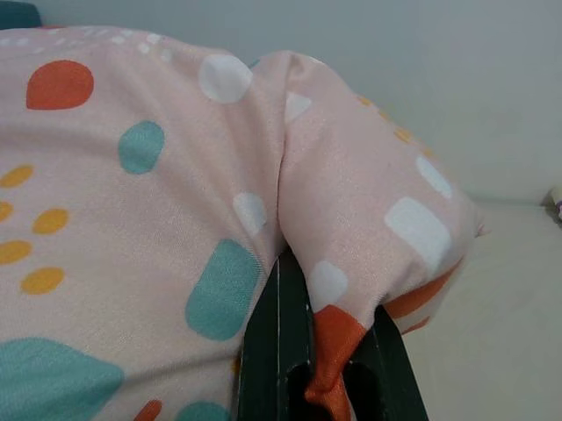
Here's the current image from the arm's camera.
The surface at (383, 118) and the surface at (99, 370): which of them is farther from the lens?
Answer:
The surface at (383, 118).
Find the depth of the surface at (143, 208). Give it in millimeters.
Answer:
90 millimetres.
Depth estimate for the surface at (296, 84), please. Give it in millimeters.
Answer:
124 millimetres.
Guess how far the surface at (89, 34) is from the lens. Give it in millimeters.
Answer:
124 millimetres.
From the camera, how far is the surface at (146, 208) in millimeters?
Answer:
91 millimetres.
